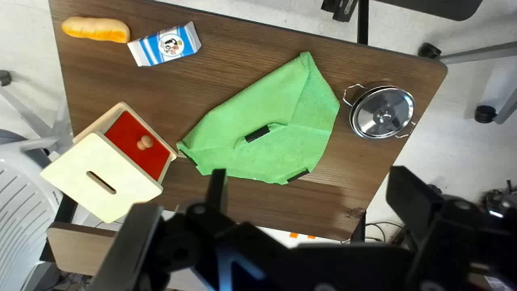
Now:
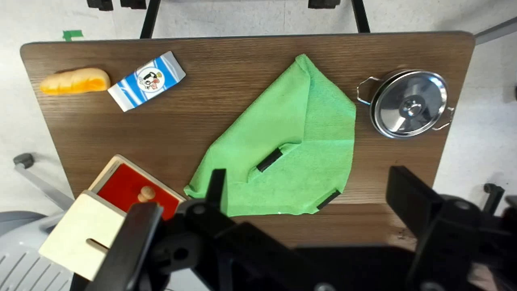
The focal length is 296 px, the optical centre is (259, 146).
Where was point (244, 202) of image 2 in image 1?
[226, 164]
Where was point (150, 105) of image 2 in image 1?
[163, 65]
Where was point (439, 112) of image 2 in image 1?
[403, 125]
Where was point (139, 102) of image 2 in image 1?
[156, 61]
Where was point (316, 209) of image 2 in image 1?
[286, 181]
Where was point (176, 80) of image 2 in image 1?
[193, 50]
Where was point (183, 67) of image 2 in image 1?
[201, 38]
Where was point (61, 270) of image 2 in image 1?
[37, 191]
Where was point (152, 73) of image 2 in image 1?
[173, 40]
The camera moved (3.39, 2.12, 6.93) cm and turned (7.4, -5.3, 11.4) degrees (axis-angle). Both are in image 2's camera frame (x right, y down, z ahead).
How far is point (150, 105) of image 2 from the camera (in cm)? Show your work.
In image 1: (163, 65)
Lens distortion: small
Corrected for the turn = (163, 65) rotated by (-7.4, 5.3, -11.4) degrees = (184, 123)
Disparity in x = 184 - 150 = 34 px
Pixels from centre = 184 - 259 = -75 px
Depth = (focal length * move right - pixels from centre * move ahead) / disparity = (296 * 3.39 - (-75) * 6.93) / 34 = (1003.44 - (-519.75)) / 34 = 1523.19 / 34 = 44.8 cm
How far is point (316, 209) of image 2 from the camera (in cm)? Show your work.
In image 1: (286, 181)
Lens distortion: small
Corrected for the turn = (286, 181) rotated by (-7.4, 5.3, -11.4) degrees = (325, 212)
Disparity in x = 325 - 316 = 9 px, too small to triangulate
Estimated depth: about 53.7 cm
